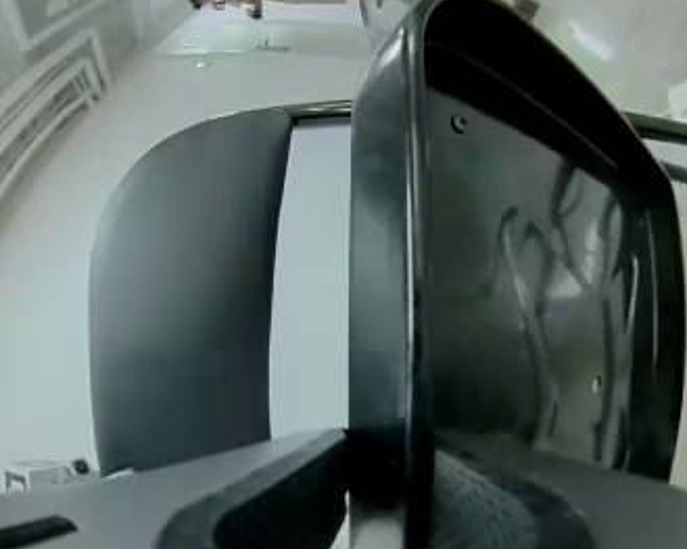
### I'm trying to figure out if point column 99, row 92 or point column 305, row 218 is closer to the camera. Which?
point column 305, row 218

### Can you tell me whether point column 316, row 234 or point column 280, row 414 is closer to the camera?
point column 280, row 414

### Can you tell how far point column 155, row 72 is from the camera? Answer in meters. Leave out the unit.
2.22

